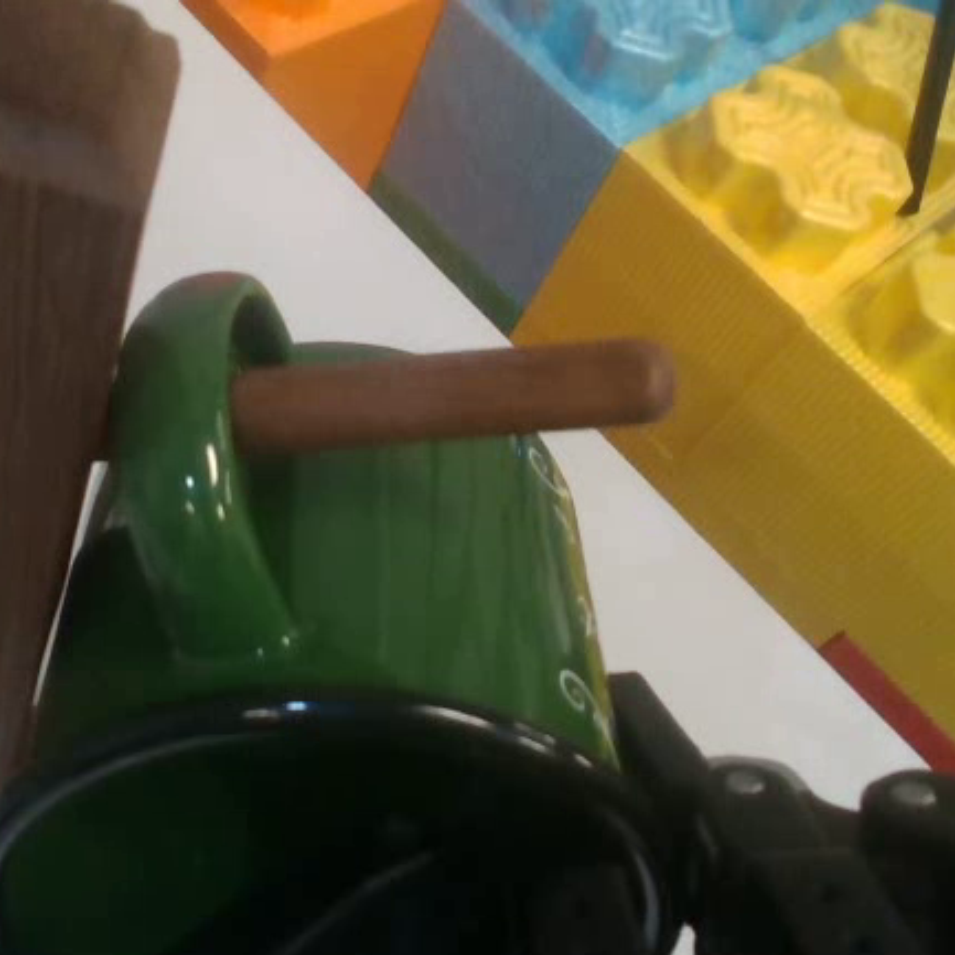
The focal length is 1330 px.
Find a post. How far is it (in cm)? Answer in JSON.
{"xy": [3, 376], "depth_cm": 13.1}
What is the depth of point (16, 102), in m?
0.11
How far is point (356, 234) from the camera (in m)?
0.56
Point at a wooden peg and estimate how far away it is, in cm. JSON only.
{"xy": [466, 393], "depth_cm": 13.6}
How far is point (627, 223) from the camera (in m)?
0.87
